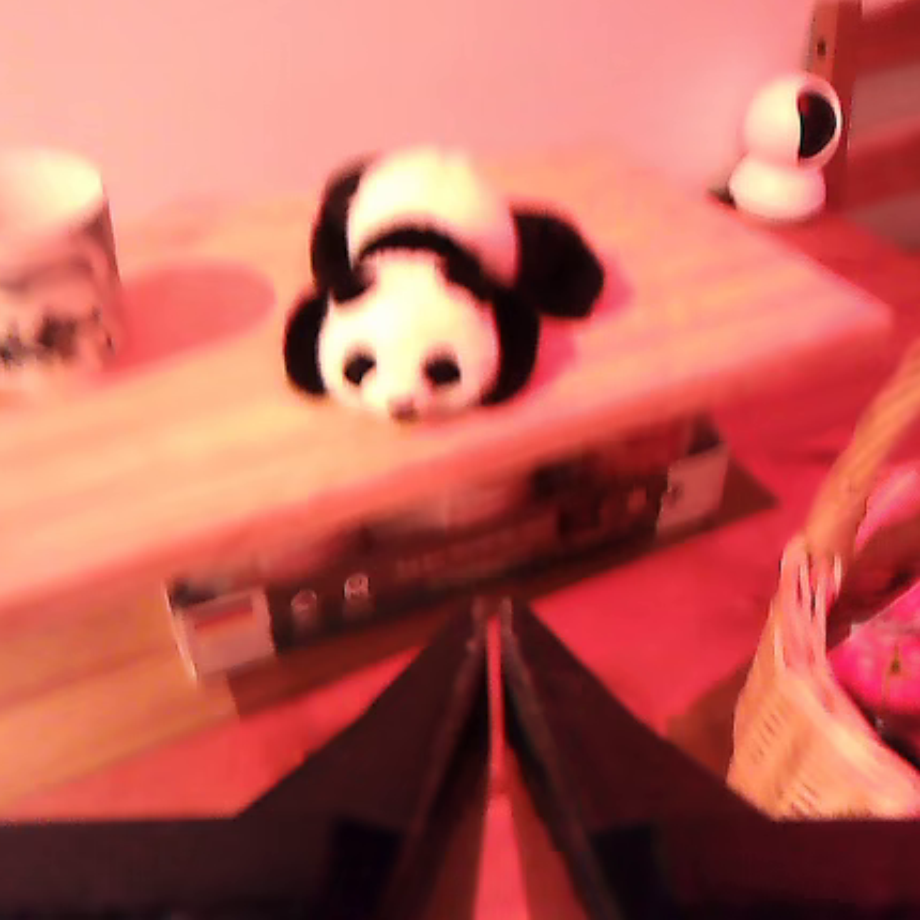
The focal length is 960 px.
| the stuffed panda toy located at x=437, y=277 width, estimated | 0.120 meters |
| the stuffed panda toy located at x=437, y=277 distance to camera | 0.412 meters |
